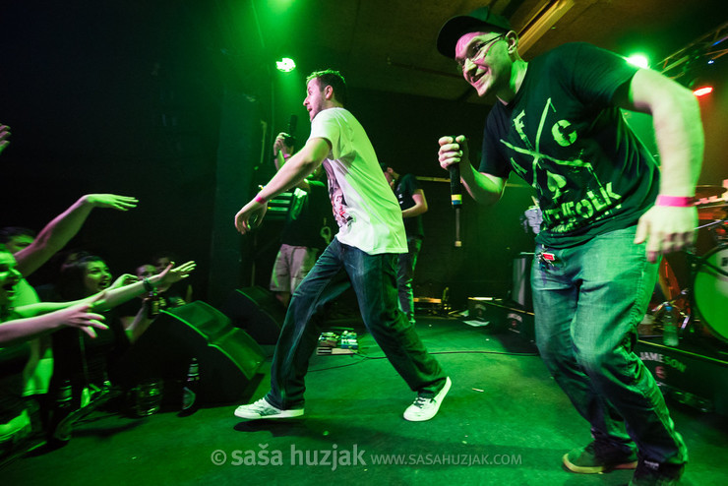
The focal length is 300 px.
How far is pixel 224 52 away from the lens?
4406 millimetres

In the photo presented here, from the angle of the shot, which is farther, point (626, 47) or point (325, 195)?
point (626, 47)

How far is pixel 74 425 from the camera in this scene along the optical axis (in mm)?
1799

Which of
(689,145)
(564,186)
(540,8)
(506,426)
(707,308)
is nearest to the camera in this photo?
(689,145)

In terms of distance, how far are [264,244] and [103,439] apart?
415 centimetres

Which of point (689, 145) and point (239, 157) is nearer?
point (689, 145)

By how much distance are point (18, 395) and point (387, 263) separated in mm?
2124

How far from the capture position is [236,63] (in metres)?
4.48

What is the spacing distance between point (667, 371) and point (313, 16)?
6181 millimetres

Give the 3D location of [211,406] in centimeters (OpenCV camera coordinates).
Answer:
(-105, 112, 205)

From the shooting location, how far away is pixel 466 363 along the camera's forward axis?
9.72 feet

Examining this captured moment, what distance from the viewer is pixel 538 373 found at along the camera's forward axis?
2715 millimetres

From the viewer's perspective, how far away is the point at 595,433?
4.58ft

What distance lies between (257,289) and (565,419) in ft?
11.7

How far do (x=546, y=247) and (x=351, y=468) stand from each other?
138 cm

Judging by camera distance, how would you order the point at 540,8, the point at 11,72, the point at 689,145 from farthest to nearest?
the point at 540,8 > the point at 11,72 > the point at 689,145

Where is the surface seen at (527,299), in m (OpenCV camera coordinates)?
(2.11, 0.73, 3.84)

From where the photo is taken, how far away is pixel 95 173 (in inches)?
170

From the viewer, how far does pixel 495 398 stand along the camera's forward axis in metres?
2.17

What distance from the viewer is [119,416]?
192cm

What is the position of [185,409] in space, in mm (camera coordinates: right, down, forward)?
(-1154, 1078, 1930)

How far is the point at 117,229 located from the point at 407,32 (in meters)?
5.69

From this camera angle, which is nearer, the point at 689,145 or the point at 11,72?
the point at 689,145
